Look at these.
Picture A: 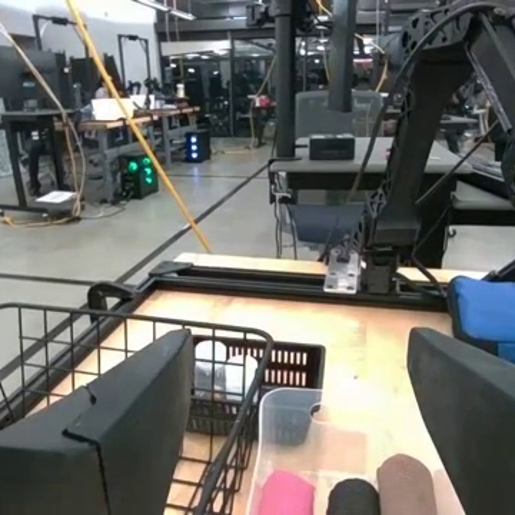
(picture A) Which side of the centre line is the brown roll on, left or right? right
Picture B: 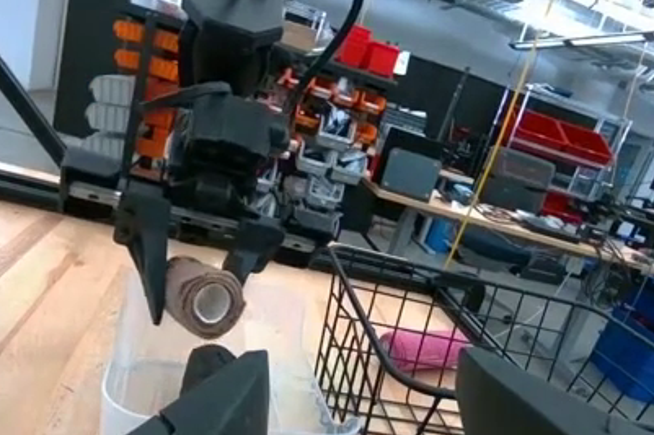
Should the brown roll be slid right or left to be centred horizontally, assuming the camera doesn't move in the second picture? right
